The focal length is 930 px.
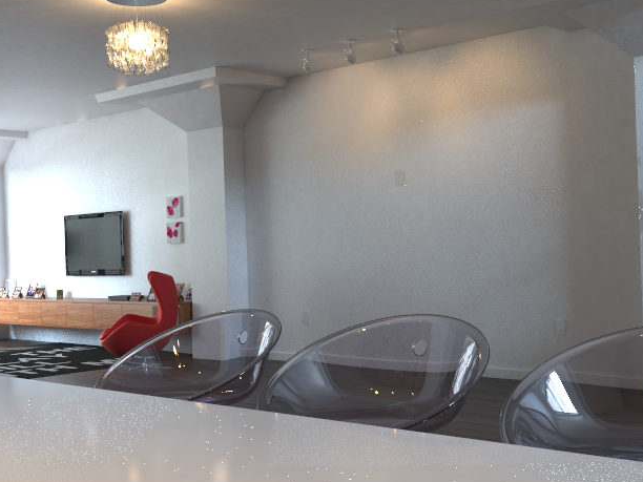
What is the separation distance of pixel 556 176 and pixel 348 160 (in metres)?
2.29

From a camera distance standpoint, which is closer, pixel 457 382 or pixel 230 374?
pixel 457 382

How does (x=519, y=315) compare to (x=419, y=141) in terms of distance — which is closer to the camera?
(x=519, y=315)

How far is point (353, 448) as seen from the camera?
1.49 m

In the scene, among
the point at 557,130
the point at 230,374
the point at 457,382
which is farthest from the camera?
the point at 557,130

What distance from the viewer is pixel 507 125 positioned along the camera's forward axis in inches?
318

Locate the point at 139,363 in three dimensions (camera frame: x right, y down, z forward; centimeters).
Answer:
(-52, 35, 264)

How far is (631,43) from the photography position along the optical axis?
22.7 ft

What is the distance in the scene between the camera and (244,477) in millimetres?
1328

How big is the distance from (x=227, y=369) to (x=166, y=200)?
872cm

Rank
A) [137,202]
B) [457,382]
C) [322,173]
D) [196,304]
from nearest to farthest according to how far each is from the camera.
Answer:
[457,382] → [322,173] → [196,304] → [137,202]

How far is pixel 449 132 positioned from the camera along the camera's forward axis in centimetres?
848

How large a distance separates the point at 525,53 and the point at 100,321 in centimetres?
620

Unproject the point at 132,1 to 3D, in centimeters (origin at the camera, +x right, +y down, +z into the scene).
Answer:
(-133, -169, 658)

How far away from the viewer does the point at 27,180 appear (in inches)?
525

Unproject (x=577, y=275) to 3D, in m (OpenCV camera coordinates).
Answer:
(2.10, 0.28, 7.66)

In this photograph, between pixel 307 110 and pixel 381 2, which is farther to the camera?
pixel 307 110

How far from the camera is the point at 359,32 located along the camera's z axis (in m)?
7.83

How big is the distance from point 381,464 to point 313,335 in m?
8.29

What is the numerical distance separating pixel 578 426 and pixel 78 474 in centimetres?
95

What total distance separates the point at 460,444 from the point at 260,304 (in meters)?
8.72

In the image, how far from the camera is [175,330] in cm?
271

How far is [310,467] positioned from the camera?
137cm
